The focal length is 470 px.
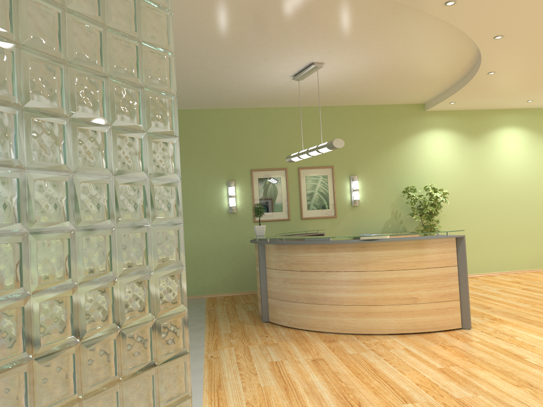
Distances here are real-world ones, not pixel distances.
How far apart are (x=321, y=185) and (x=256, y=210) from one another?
7.68ft

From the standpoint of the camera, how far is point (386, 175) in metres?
9.21

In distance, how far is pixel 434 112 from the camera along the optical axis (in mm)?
9392

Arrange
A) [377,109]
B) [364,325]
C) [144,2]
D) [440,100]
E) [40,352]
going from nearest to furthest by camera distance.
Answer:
[40,352], [144,2], [364,325], [440,100], [377,109]

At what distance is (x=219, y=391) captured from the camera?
3868 millimetres

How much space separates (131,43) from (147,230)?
0.79 m

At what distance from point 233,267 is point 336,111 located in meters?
3.61

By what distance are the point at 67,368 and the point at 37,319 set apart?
0.74 feet

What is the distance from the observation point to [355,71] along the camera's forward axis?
700 centimetres

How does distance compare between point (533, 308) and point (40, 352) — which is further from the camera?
point (533, 308)

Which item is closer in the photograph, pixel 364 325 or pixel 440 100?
pixel 364 325

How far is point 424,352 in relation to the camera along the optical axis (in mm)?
4613

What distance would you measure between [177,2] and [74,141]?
3.27 metres

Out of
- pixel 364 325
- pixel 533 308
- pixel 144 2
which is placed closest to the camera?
pixel 144 2

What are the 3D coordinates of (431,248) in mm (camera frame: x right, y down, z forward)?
(1813, 508, 5333)

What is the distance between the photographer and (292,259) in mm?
5843

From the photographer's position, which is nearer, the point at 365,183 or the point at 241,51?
the point at 241,51

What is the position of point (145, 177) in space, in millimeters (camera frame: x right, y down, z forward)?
(-538, -112, 2008)

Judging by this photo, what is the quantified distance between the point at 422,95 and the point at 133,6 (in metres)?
7.59

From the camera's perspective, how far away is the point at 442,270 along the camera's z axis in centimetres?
535

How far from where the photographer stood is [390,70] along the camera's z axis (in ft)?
23.1

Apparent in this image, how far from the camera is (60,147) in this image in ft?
5.37

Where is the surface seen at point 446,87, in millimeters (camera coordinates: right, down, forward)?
(3054, -2028, 8194)
